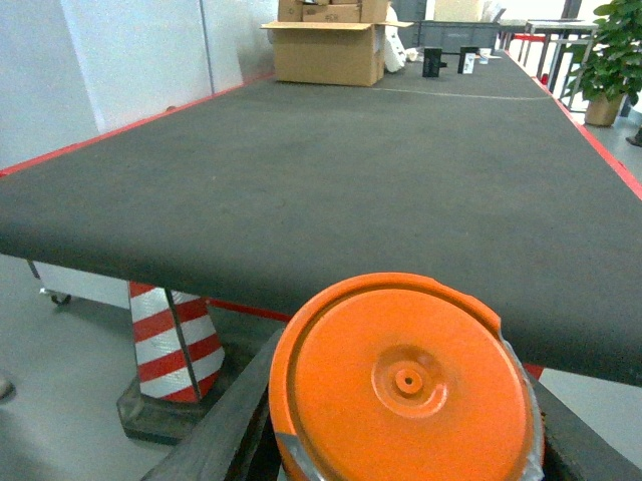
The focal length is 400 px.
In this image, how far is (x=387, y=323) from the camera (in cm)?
7.0

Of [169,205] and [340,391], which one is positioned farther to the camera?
[169,205]

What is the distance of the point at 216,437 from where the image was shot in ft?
0.198

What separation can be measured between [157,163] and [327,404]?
96.3 centimetres

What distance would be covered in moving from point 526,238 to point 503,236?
3.5 centimetres

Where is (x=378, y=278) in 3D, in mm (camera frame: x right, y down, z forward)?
(10, 6, 75)

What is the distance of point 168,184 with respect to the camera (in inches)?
32.06

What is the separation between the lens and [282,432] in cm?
6.4

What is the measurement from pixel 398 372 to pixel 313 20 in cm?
195.3

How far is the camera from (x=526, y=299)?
49.8cm

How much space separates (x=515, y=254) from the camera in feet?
1.919

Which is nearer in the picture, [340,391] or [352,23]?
[340,391]

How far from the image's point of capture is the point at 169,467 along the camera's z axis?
0.057 metres

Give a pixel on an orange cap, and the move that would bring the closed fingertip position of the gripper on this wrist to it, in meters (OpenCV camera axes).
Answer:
(401, 402), offset (0.003, 0.002, -0.036)

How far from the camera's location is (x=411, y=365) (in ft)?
0.219

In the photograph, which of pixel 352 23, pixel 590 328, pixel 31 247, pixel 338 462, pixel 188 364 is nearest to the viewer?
pixel 338 462

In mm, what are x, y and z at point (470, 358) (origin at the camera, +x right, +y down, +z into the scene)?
(27, 21, 75)

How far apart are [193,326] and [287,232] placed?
2.018ft
